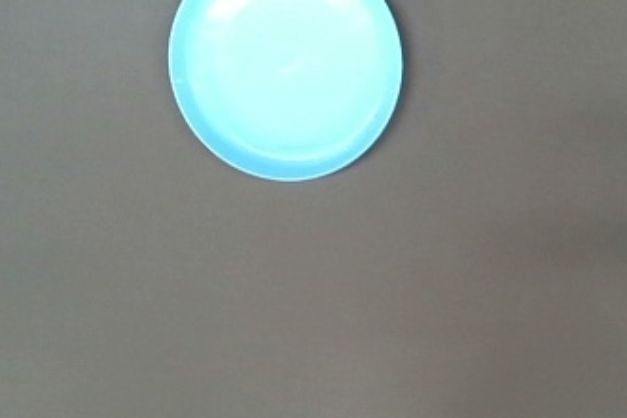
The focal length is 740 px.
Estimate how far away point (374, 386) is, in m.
0.65
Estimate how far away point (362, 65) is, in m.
0.58
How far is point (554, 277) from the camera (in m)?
0.62
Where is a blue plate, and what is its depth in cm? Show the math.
Location: (283, 46)
Edges: (169, 61), (400, 61)
Size in the image = 400 - 169 = 231 px
Actual size ≈ 18.2 cm
Distance from the camera = focal length * actual size / size in the image = 740 * 18.2 / 231 = 58.3 cm
